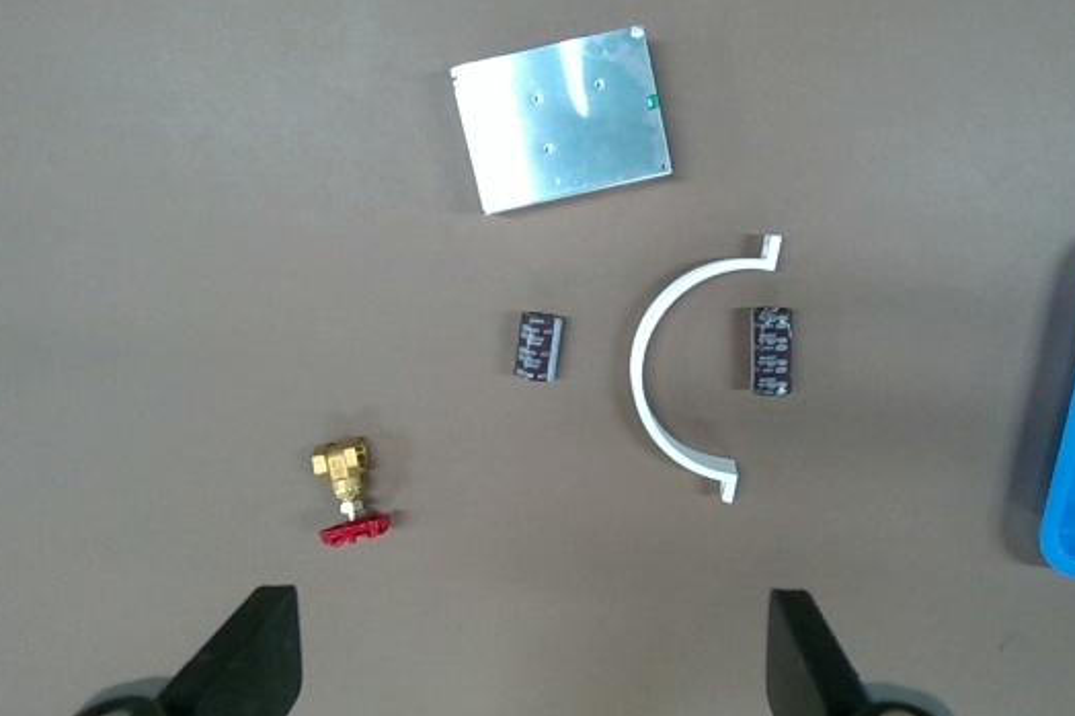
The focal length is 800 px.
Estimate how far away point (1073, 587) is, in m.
0.634
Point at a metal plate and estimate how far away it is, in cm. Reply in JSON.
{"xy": [561, 117], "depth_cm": 52.6}
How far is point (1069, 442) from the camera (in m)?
0.579
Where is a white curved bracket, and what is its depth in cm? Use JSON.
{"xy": [710, 466], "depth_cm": 58.8}
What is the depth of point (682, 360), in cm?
59.7
